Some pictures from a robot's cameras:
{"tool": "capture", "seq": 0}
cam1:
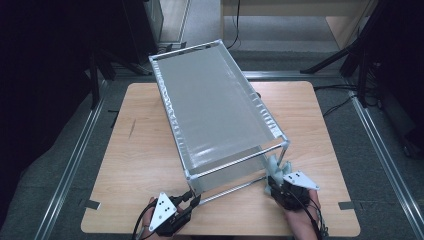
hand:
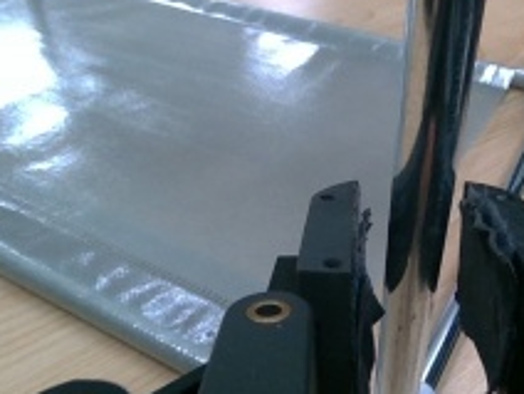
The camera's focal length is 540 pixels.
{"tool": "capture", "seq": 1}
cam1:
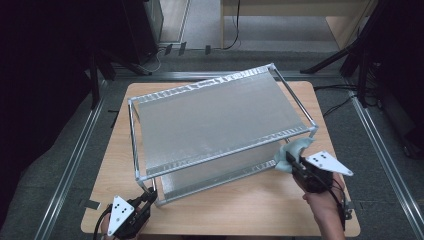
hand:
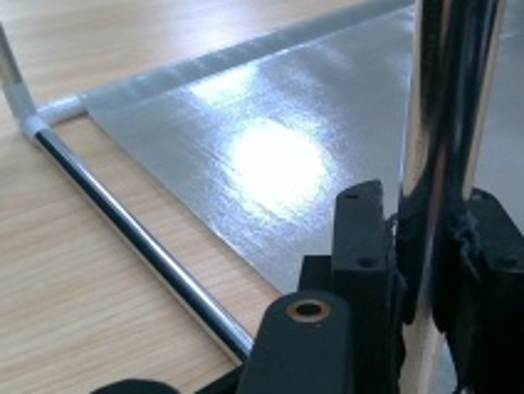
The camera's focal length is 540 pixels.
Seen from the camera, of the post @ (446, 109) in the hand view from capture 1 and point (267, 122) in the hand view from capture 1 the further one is point (267, 122) in the hand view from capture 1.
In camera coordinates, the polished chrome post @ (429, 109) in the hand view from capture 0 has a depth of 7.4 centimetres.
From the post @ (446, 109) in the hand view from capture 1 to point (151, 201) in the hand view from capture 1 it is 19.4 centimetres.
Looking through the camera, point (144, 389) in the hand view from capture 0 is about 16.2 centimetres away.
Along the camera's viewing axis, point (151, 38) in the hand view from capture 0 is 38.1 centimetres out.
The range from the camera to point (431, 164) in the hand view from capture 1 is 7.8 centimetres.
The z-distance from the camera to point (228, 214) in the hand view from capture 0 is 22.6 centimetres.
